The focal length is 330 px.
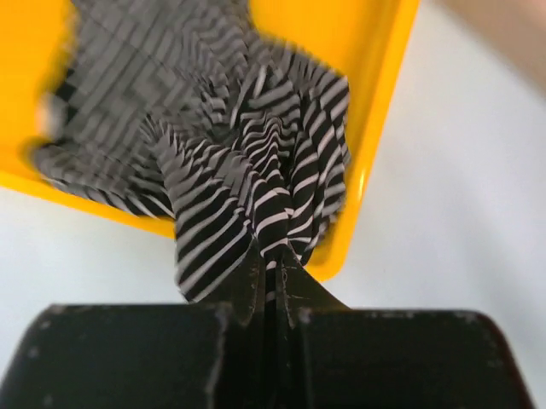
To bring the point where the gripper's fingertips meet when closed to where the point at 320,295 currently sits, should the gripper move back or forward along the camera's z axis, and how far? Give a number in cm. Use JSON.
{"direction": "back", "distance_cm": 6.5}

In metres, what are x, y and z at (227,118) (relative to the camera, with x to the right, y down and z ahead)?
(-0.036, -0.065, 0.244)

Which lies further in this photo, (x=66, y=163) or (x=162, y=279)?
(x=162, y=279)

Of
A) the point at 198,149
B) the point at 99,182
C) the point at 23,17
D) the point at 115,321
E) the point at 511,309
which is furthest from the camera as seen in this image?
the point at 23,17

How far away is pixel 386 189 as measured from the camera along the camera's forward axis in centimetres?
28.5

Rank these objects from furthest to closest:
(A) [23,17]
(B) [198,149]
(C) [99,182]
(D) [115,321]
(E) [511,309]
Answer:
(A) [23,17]
(E) [511,309]
(C) [99,182]
(B) [198,149]
(D) [115,321]

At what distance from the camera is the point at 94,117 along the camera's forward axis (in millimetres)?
281

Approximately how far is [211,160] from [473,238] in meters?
0.23

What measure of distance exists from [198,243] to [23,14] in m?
0.32

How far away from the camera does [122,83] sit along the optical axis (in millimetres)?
278

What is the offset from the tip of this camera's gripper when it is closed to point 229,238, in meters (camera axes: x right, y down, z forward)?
(-0.020, -0.003, 0.006)

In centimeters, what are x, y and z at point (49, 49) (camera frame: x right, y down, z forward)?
(-21.1, -14.7, 30.8)

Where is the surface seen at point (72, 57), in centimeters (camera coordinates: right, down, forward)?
(-18.1, -13.3, 29.3)

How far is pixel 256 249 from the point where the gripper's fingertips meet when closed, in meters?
0.03

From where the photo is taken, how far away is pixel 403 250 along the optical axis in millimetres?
284

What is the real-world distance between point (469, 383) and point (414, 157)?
0.912ft

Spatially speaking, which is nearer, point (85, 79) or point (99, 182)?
point (99, 182)

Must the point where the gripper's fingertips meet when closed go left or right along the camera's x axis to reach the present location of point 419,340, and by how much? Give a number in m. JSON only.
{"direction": "right", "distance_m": 0.016}

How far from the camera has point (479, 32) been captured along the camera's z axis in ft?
0.87

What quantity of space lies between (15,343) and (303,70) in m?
0.36

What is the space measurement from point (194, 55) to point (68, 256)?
8.58 inches

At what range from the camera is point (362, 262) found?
0.942ft

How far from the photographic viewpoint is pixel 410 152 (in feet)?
0.93

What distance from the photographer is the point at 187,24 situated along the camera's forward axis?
0.27 m

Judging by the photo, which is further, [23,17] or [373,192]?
[23,17]

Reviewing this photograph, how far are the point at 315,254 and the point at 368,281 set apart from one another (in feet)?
0.25

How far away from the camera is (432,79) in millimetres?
281
